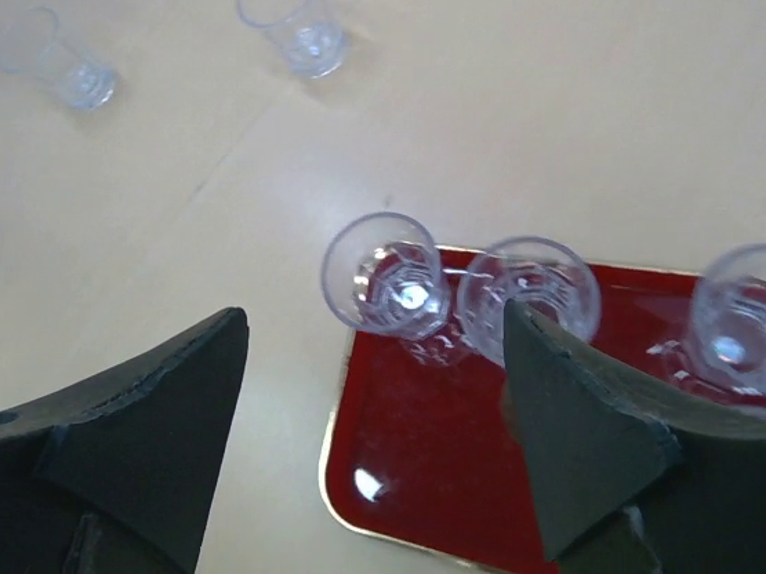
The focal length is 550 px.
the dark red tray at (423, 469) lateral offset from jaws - Right: 2.2 cm.
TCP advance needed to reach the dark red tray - 2.0 cm.
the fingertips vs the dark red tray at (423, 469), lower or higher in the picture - Higher.
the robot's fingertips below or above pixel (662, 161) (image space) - Below.
